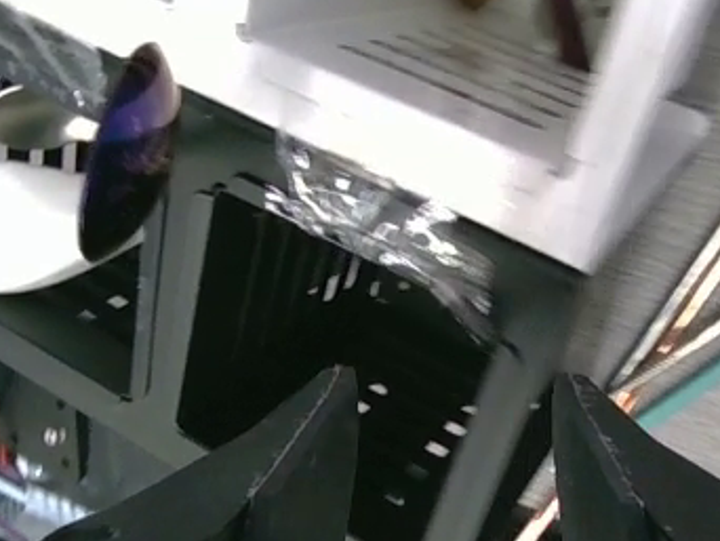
Input: Along the viewing direction, how far away is the spot at 380,310 (cm)?
Output: Approximately 31.2 cm.
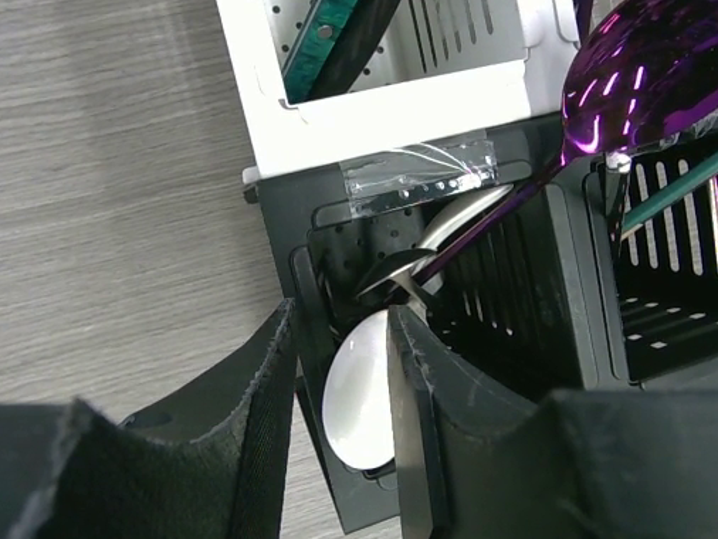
Input: Along the viewing direction, how far away is the spot at 477,224 (cm)?
Output: Approximately 18.5 cm.
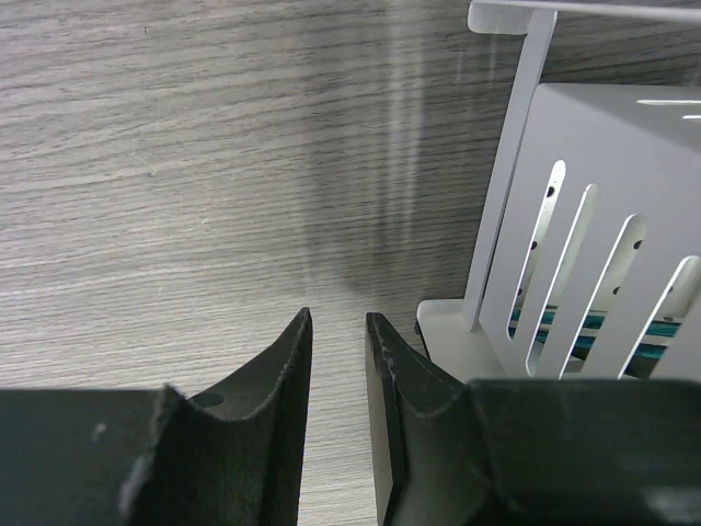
Input: Along the viewing direction, how far away is the spot at 253,122 (cm)?
Output: Approximately 12.5 cm.
